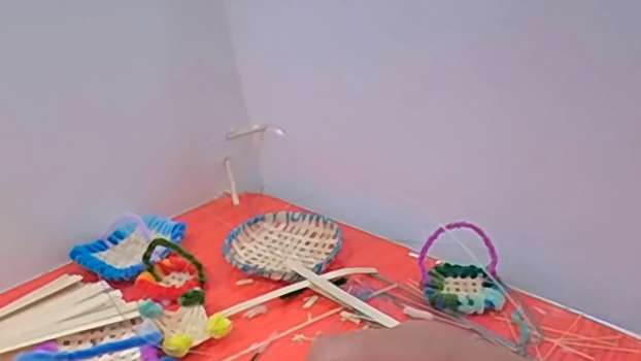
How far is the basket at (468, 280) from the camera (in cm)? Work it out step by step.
Edge pixels: (461, 221), (462, 315)
Real span ≈ 7.8 cm
Span in the image = √((462 − 461)² + (315 − 221)²) = 94 px
Focal length ≈ 570 px
Distance from the camera = focal length × real span / span in the image = 570 × 7.8 / 94 = 47.3 cm
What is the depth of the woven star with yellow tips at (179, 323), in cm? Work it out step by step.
Edge pixels: (161, 347), (226, 316)
Real span ≈ 5.6 cm
Span in the image = √((226 − 161)² + (347 − 316)²) = 72 px
Distance from the camera = focal length × real span / span in the image = 570 × 5.6 / 72 = 44.3 cm
